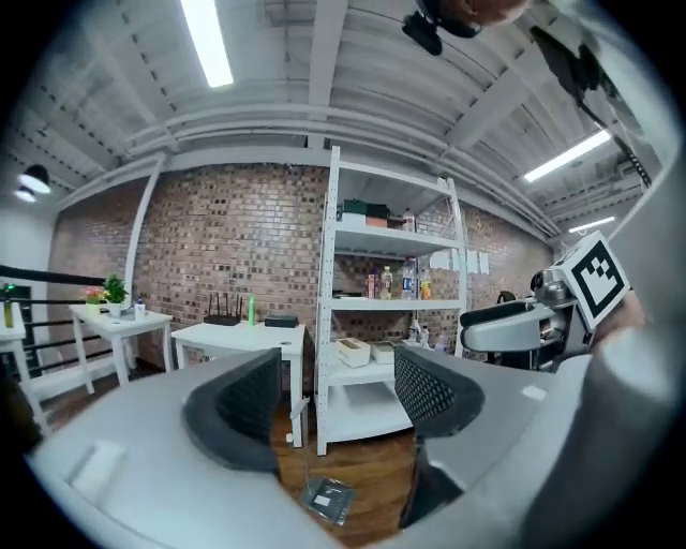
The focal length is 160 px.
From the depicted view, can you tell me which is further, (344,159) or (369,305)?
(344,159)

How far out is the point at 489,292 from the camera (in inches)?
71.98

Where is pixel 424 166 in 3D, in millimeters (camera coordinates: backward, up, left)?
(-1840, 1416, -1090)

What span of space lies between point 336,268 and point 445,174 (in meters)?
2.059

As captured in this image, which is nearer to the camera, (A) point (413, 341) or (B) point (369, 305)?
(B) point (369, 305)

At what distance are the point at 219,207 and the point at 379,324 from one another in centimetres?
196.8

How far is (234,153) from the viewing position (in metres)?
1.387

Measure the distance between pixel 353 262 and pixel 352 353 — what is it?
848 millimetres

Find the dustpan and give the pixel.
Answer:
(329, 499)

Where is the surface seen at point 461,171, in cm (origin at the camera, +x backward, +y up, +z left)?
(-153.9, 122.6, -142.9)

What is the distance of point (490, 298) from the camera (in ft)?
5.979

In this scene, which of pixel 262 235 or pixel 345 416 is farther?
pixel 262 235

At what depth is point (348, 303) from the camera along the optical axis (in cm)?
82.5

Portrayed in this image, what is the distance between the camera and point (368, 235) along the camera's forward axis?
2.992 feet

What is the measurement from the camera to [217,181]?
134.1 centimetres

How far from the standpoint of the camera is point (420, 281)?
1.092 m

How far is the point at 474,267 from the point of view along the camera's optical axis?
70.85 inches

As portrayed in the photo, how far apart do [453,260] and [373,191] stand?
131.3 centimetres
